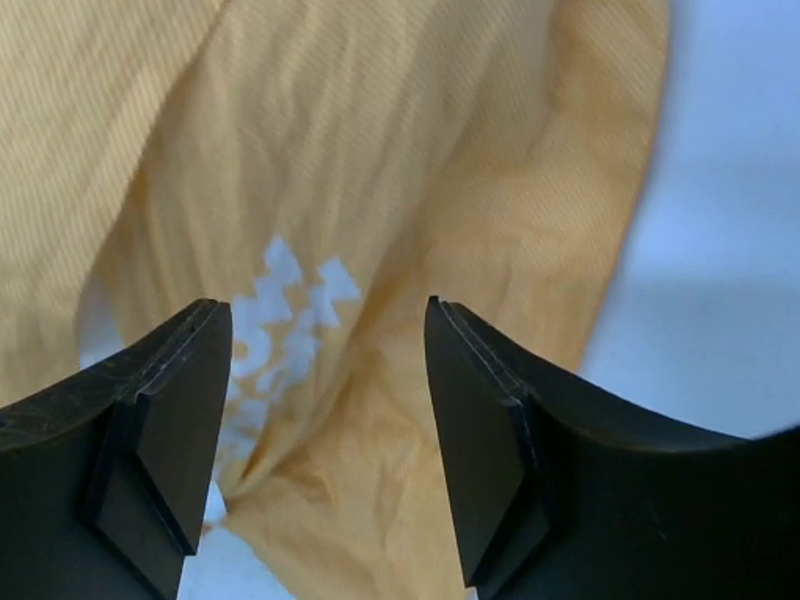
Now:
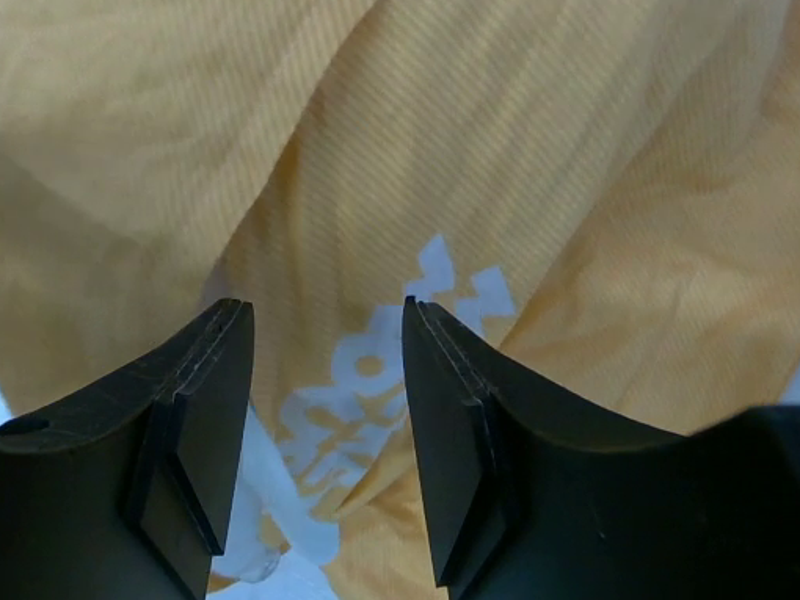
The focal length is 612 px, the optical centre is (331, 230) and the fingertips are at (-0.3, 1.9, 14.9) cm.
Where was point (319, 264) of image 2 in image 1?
[179, 269]
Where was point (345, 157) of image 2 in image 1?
[186, 180]
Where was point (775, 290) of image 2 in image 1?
[581, 249]
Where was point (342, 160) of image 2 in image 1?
[184, 182]
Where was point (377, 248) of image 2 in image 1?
[226, 251]
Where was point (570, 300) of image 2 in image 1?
[421, 278]
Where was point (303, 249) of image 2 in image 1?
[163, 258]
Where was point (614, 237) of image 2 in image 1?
[450, 221]
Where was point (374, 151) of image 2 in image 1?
[209, 173]
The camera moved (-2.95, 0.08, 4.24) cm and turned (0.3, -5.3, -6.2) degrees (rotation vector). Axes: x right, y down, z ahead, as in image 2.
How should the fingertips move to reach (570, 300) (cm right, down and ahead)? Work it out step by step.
In image 1: (421, 278)
Lens distortion: small
With the camera's turn undone = (421, 278) rotated by (-0.3, 5.3, 6.2) degrees = (474, 295)
Disparity in x = 474 − 570 = -96 px
Pixels from centre = 474 − 331 = 143 px
Depth = (focal length × move right − pixels from centre × move ahead) / disparity = (612 × (-2.95) − 143 × 4.24) / (-96) = (-1805.4 − 606.32) / (-96) = -2411.72 / (-96) = 25.1 cm
Right of the camera = (x − centre x) × depth / focal length = (570 − 331) × 25.1 / 612 = 9.8 cm
Down from the camera = (y − centre y) × depth / focal length = (300 − 230) × 25.1 / 612 = 2.9 cm
From the fingertips = (right, down, depth) − fingertips = (9.8, 2.9, 25.1) − (-0.3, 1.9, 14.9) = (10.1, 1.0, 10.2) cm
Between the fingers? no
